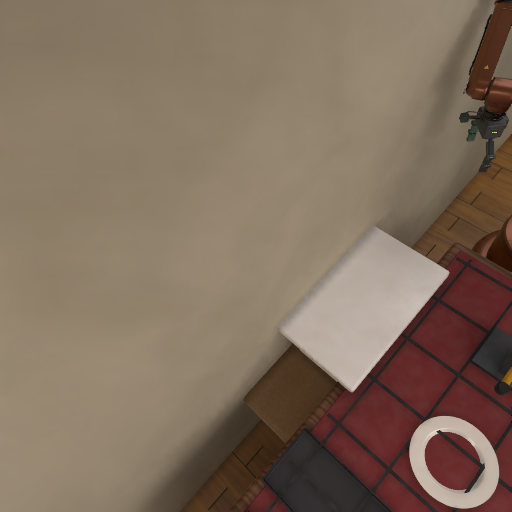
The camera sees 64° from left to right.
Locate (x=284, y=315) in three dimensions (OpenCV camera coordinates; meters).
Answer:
(0.107, 0.223, 1.534)

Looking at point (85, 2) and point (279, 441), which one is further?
point (279, 441)

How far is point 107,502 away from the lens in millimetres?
1299

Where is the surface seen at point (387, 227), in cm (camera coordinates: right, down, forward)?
(60.8, -13.2, 189.2)

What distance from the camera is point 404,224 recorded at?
6.866 feet

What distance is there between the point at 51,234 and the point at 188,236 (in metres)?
0.29

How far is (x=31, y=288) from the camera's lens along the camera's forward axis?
626mm

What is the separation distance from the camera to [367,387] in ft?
4.70

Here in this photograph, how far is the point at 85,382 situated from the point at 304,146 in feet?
2.35

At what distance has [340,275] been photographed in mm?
1618

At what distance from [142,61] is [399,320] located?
125.8 centimetres

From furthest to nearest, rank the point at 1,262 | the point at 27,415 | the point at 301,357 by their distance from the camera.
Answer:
the point at 301,357 → the point at 27,415 → the point at 1,262

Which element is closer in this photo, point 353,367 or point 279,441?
point 353,367

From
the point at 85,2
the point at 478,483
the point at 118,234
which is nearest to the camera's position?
the point at 85,2

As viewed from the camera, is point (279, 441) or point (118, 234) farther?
point (279, 441)

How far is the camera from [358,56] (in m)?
0.93

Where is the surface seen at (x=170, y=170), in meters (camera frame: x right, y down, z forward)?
(-0.146, -0.146, 0.700)

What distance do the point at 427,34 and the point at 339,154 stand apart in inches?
15.71

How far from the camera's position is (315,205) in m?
1.20

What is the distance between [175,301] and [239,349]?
0.52 meters

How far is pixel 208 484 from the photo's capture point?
2.05m

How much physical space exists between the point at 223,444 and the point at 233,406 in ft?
1.11

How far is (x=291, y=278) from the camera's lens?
137.8 centimetres
